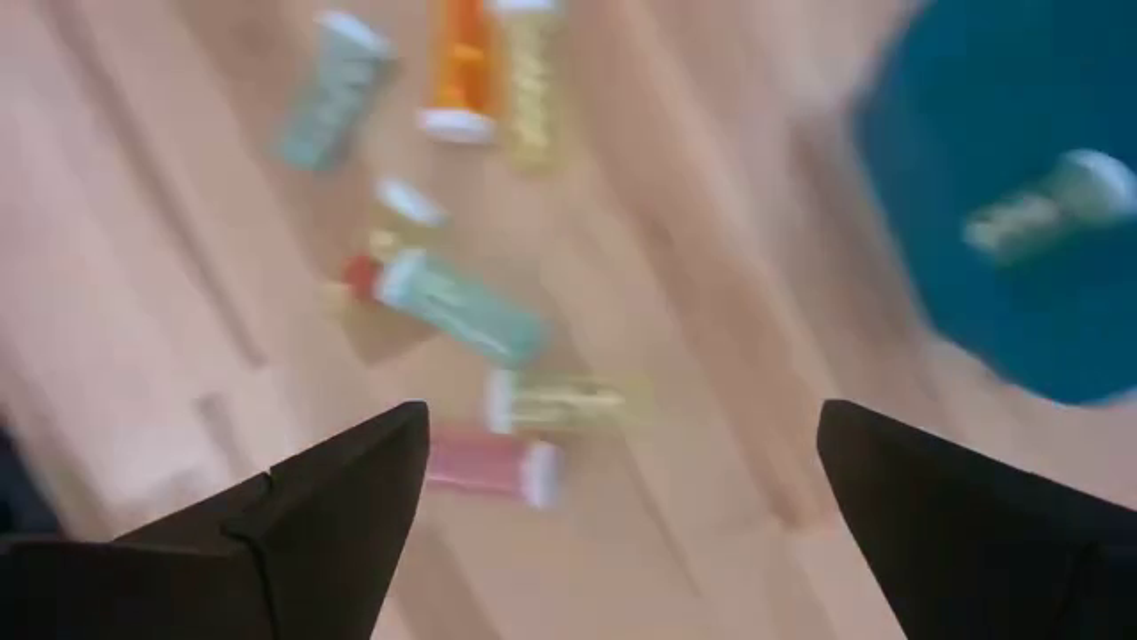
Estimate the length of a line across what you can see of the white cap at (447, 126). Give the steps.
True size ~ 2.9 cm
Edges: (420, 126), (494, 126)
Size in pixels = 494 - 420 = 74 px
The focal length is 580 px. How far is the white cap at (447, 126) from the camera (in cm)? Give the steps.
Depth = focal length * true size / size in pixels = 580 * 2.9 / 74 = 22.7 cm
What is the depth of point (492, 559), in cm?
26.2
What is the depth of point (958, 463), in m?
0.076
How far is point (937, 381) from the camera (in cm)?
23.0
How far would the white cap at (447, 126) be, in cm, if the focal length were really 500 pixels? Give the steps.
Depth = focal length * true size / size in pixels = 500 * 2.9 / 74 = 19.6 cm
